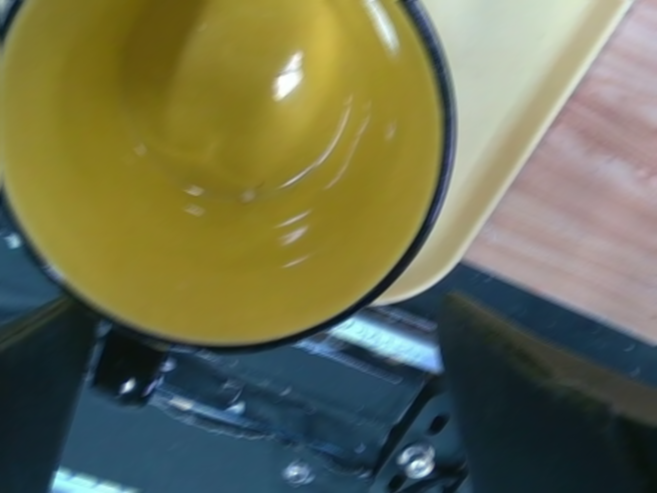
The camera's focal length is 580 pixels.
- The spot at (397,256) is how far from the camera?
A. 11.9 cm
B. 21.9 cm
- A
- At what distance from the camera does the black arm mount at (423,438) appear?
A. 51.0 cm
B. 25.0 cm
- B
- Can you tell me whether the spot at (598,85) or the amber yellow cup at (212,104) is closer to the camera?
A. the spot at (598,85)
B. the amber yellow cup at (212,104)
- B
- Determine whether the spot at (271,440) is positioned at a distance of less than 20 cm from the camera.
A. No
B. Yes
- A
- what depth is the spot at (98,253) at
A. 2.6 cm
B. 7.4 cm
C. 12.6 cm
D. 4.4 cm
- C
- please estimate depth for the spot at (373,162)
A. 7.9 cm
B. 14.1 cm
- B
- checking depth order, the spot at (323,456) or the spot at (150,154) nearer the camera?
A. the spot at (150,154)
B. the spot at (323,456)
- A
